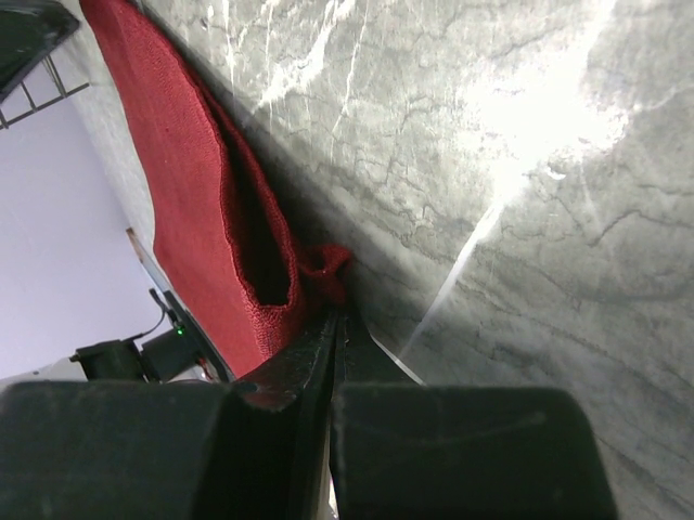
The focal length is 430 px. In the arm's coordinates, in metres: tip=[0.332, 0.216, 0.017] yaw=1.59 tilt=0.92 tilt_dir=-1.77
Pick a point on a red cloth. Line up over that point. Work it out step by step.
Red cloth: pixel (252, 286)
Where the gripper would land: (350, 304)
Gap right in the image ≈ -0.017 m
Gap up in the image ≈ 0.012 m
Image right, in the arm's axes = (cos(yaw), sin(yaw)) = (cos(1.59), sin(1.59)) = (-0.019, 1.000)
Image up, in the arm's axes = (-sin(yaw), cos(yaw)) = (-1.000, -0.019)
Move = gap right × image right + gap up × image up = -0.017 × (-0.019, 1.000) + 0.012 × (-1.000, -0.019) = (-0.012, -0.017) m
Goal = tip + move = (0.332, 0.216) + (-0.012, -0.017) = (0.320, 0.199) m
Distance to move = √((-0.012)² + (-0.017)²) = 0.021 m
Lined up already (within 0.02 m)? 0.021 ≥ 0.02, so no
